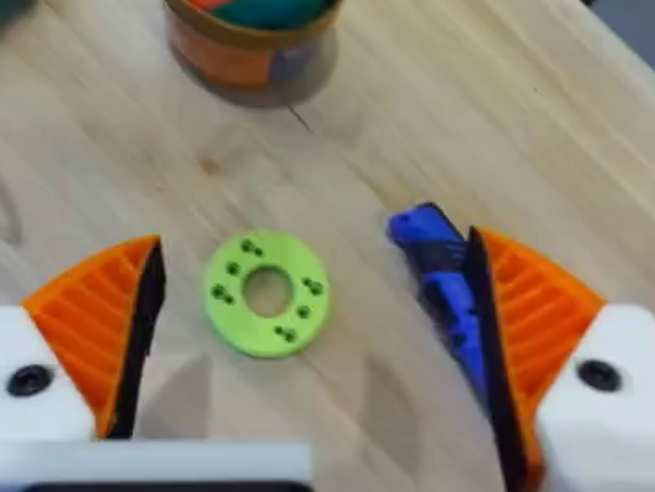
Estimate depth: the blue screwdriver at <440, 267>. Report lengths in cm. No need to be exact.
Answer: around 44cm
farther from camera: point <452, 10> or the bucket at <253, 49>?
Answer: point <452, 10>
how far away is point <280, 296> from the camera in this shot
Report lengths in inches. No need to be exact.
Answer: around 17in
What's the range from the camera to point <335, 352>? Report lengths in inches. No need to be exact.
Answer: around 17in
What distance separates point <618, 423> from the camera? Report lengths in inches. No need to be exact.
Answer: around 4in
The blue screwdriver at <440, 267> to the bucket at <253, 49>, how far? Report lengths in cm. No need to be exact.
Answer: around 20cm
